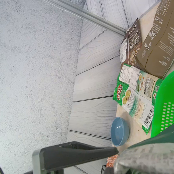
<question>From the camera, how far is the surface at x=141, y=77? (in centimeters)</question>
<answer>47 centimeters</answer>
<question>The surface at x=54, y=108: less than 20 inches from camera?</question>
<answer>No</answer>
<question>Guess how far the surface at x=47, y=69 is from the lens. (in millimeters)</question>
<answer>659 millimeters</answer>
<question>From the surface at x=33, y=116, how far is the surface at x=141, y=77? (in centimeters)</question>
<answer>47 centimeters</answer>
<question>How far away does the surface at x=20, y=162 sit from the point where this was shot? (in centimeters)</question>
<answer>60 centimeters</answer>
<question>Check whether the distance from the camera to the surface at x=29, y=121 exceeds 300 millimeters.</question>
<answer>Yes</answer>
